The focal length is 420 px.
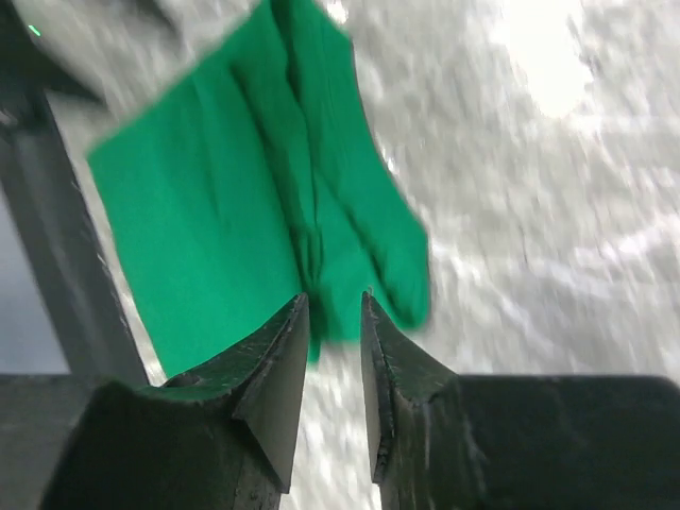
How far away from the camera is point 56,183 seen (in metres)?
0.409

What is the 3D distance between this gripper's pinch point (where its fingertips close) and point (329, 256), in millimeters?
127

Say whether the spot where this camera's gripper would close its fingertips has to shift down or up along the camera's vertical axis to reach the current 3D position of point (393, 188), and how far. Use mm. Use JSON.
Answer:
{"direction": "up", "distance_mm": 59}

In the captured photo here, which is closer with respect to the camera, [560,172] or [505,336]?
[560,172]

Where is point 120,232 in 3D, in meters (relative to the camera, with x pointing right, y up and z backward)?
(-0.184, 0.017, -0.335)

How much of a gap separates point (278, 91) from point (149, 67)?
140mm

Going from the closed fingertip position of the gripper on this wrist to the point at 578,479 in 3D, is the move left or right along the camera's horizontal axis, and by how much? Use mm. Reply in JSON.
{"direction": "right", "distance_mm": 22}

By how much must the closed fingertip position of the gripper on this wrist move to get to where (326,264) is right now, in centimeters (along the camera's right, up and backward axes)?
(-0.9, 1.1, -12.7)

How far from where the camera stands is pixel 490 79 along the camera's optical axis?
229 mm

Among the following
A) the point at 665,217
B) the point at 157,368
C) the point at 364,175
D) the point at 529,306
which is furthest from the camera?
the point at 157,368

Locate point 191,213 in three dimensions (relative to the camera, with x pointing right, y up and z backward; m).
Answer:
(-0.113, 0.029, -0.300)

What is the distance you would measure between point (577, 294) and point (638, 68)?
11.7 centimetres

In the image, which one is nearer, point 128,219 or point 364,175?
point 364,175

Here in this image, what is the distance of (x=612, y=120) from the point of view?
8.21 inches

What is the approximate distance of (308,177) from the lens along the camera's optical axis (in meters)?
0.277

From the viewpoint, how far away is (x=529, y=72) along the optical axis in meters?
0.221

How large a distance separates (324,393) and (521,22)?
0.272 metres

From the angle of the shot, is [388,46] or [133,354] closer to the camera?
[388,46]

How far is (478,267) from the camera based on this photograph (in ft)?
0.822

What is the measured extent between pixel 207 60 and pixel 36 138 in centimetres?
24.8

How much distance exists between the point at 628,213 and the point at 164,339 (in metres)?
0.334

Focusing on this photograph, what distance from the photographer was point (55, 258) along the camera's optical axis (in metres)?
0.428

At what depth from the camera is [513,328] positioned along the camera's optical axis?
0.248m

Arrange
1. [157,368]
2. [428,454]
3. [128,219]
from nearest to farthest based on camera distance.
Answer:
[428,454] → [128,219] → [157,368]

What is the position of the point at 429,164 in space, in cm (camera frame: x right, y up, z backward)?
(4.9, 5.4, -25.2)

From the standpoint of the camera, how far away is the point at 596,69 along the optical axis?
8.18 inches

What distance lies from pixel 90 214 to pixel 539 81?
0.396 meters
